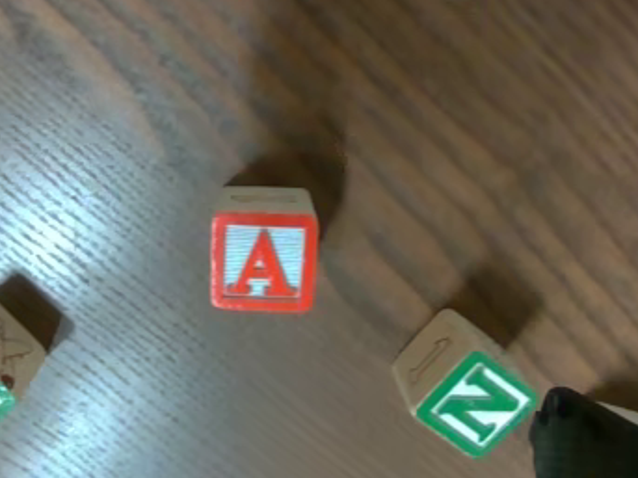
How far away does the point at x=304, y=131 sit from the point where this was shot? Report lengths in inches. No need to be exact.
8 in
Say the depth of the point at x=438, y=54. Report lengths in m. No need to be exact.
0.19 m
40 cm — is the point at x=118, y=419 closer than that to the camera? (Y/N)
Y
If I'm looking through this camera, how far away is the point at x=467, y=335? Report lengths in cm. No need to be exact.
20 cm
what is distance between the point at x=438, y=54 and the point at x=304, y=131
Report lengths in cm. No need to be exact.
5 cm
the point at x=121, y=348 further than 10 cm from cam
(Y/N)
Y
